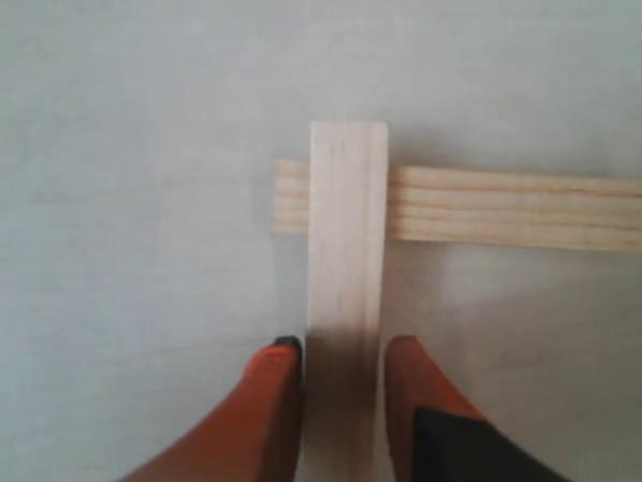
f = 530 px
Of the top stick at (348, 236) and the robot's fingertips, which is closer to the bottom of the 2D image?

The robot's fingertips

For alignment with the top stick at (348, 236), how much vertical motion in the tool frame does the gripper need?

Up 3.2 centimeters

